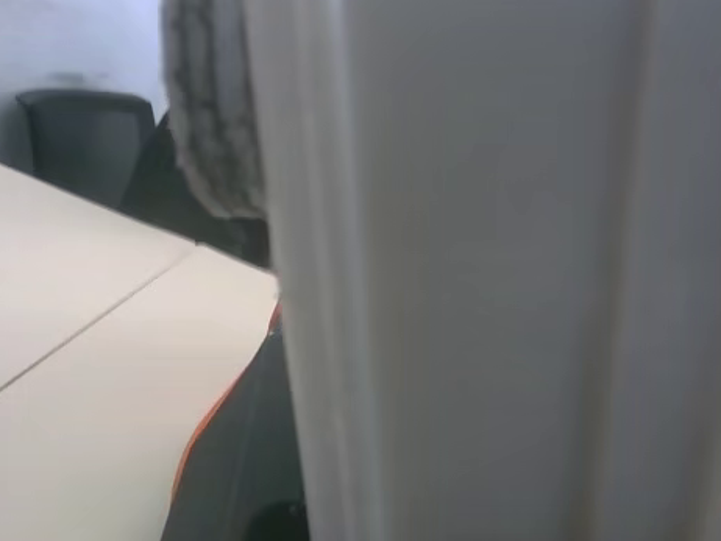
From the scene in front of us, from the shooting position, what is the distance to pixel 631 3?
4.5cm

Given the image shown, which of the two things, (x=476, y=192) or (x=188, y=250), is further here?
(x=188, y=250)

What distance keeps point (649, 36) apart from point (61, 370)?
0.46m

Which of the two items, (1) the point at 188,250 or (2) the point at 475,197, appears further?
(1) the point at 188,250

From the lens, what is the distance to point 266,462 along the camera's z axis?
2.40 inches

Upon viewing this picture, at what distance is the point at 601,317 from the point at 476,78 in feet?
0.07

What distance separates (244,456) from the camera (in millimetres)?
61

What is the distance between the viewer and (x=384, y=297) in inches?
1.98

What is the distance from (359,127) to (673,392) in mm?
35

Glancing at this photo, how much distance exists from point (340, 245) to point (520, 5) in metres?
0.02

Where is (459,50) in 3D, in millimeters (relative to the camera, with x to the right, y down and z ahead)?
(7, -16, 46)

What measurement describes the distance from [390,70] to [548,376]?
0.03m

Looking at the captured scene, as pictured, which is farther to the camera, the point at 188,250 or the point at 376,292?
the point at 188,250

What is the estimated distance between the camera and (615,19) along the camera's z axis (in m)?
0.04

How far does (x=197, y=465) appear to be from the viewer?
0.06 metres

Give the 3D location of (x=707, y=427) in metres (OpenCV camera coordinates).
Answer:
(0.030, 0.014, 0.053)

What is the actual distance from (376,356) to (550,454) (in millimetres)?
18

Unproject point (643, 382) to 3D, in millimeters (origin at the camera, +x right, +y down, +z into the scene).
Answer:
(24, 10, 52)

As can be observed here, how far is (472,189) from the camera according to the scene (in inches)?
1.89

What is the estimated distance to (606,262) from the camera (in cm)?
4.9

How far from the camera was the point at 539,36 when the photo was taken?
0.148ft
